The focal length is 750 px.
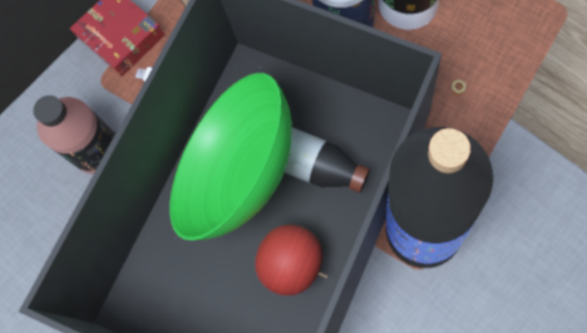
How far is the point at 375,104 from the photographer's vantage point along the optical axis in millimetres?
892

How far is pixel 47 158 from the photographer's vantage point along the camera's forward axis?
0.922 m

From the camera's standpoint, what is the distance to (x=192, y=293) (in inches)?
33.58

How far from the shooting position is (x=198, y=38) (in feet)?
2.670

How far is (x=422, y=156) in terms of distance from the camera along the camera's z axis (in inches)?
22.96

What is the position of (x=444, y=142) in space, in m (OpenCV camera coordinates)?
(0.113, -0.018, 0.552)

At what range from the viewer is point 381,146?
34.52 inches

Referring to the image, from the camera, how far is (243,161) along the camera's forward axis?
0.835 metres

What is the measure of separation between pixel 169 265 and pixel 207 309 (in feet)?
0.220

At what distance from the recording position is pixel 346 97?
898mm

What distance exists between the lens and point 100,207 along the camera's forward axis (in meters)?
0.755

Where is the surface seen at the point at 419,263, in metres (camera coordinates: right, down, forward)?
(0.137, 0.104, 0.805)

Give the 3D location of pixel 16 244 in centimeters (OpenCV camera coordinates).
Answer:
(-31.9, 8.9, 89.6)
